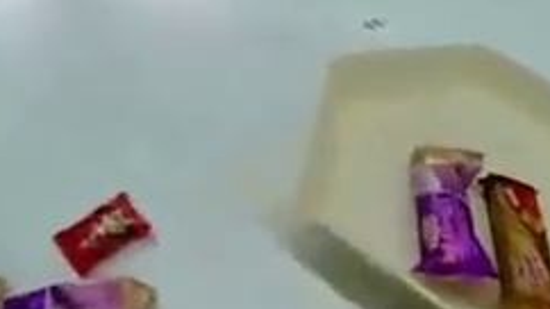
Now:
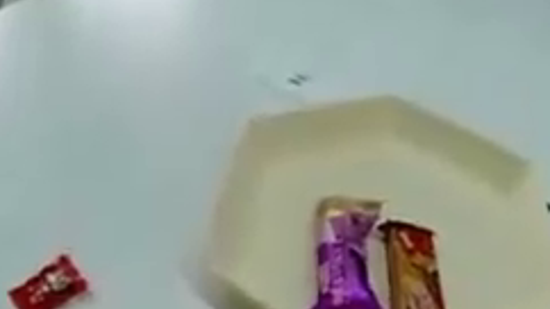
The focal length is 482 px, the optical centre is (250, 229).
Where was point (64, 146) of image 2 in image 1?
[117, 79]
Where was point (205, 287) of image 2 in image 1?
[292, 237]
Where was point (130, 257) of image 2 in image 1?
[200, 201]
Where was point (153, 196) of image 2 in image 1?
[223, 134]
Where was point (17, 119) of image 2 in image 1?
[61, 51]
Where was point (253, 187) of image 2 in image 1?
[339, 129]
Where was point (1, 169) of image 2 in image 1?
[43, 102]
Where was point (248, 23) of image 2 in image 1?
out of view
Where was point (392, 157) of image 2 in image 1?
[481, 110]
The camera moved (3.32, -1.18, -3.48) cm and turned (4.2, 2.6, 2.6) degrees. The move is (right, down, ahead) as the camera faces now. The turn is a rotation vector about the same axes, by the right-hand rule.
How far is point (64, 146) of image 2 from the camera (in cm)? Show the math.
Same point in image 1: (117, 79)
Lens distortion: too large to triangulate
Depth: about 34.8 cm
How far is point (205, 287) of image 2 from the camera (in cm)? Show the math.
Same point in image 1: (292, 237)
Lens distortion: small
With the camera's turn undone = (292, 237) rotated by (-4.2, -2.6, -2.6) degrees = (271, 271)
Shift in x = 271 - 205 = 66 px
Pixels from centre = 271 - 250 = 21 px
Depth = (focal length * move right - pixels from centre * move ahead) / shift = (482 * 3.32 - 21 * (-3.48)) / 66 = (1600.24 - (-73.08)) / 66 = 1673.32 / 66 = 25.4 cm
